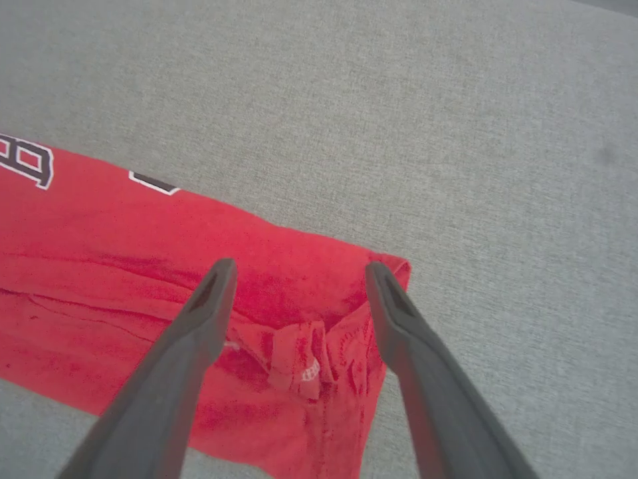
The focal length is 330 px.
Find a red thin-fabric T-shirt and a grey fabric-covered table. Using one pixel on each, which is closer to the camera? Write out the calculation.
Red thin-fabric T-shirt: at (95, 265), depth ≈ 19.0 cm
Grey fabric-covered table: at (460, 133), depth ≈ 22.1 cm
Comparison: 19.0 < 22.1
Closer: red thin-fabric T-shirt
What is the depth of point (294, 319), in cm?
18.0
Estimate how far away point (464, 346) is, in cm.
18.0
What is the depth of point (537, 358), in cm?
17.8
